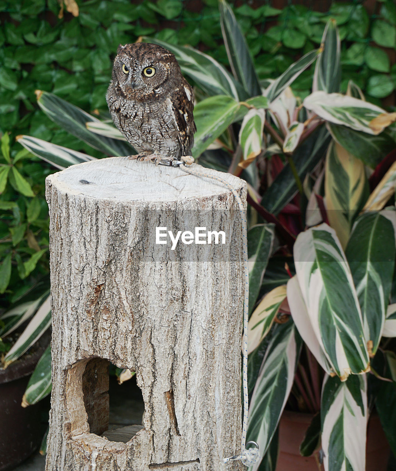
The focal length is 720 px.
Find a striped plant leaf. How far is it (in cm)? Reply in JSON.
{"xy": [330, 300], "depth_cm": 115.6}
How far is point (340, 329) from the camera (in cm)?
113.0
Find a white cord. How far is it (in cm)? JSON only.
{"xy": [254, 450], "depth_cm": 102.7}
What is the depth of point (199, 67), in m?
1.479
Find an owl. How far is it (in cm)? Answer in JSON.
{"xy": [152, 102], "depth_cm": 115.2}
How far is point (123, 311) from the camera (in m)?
0.964
